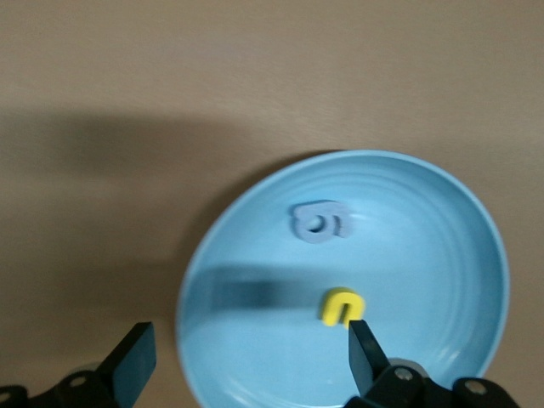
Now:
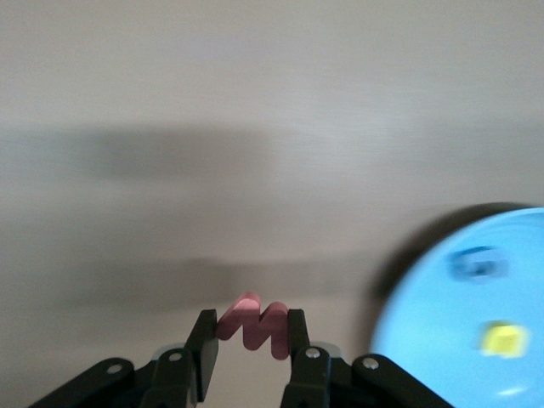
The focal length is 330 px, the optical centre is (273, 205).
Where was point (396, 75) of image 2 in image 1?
out of view
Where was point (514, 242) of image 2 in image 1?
[357, 196]
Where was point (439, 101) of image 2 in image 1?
[273, 20]
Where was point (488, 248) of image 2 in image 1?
[326, 200]
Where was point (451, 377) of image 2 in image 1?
[286, 347]
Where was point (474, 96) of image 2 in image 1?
[316, 20]
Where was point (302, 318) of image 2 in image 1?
on the gripper
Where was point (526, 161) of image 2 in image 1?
[374, 105]
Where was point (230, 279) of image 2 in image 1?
[10, 215]
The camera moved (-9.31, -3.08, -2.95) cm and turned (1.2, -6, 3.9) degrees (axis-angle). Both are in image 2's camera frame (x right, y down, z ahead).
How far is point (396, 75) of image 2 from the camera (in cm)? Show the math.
Match in image 1: out of view, so can't triangulate
Depth ≈ 20.3 cm
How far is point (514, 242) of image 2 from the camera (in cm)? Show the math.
Match in image 1: (357, 196)
Lens distortion: small
With the camera's turn undone = (357, 196) rotated by (-1.2, 6, -3.9) degrees = (394, 196)
Parallax in x = 394 − 514 = -120 px
Pixels from centre = 394 − 273 = 121 px
Depth = (focal length × move right − pixels from centre × move ahead) ÷ parallax = (330 × (-9.31) − 121 × (-2.95)) ÷ (-120) = (-3072.3 − (-356.95)) ÷ (-120) = -2715.35 ÷ (-120) = 22.6 cm
